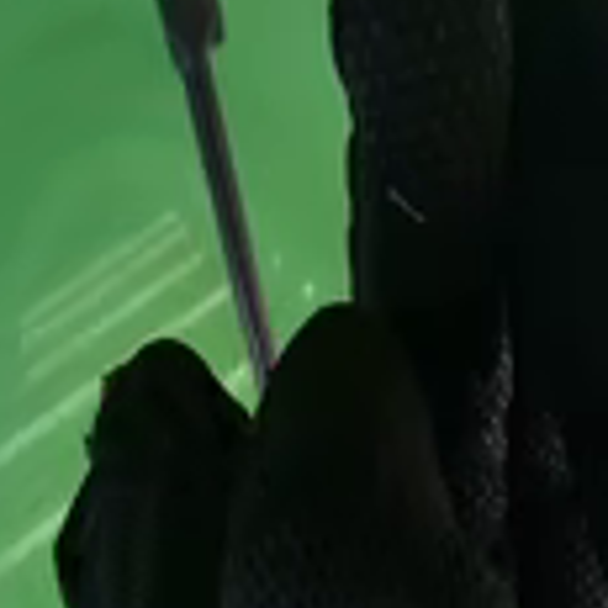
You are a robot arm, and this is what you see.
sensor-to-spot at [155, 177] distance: 1168 millimeters
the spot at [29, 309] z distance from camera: 1163 millimeters
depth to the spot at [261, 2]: 1114 millimeters
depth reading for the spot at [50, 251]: 1158 millimeters
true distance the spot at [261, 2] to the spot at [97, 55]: 294 millimeters
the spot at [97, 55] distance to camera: 1119 millimeters
